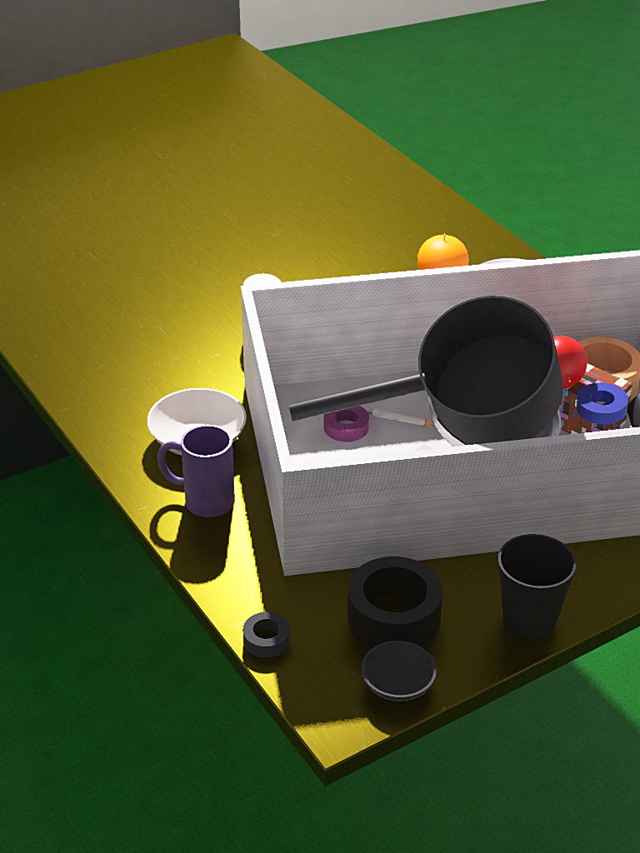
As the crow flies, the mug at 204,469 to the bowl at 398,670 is 0.37 m.
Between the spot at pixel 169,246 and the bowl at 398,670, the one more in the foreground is the bowl at 398,670.
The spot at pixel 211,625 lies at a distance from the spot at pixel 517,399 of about 0.48 m.
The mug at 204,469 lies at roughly 1.87 m from the camera.
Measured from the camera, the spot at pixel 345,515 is 1.79 m away.
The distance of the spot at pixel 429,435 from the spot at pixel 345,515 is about 0.30 m.
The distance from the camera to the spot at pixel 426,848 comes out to 2.64 m.
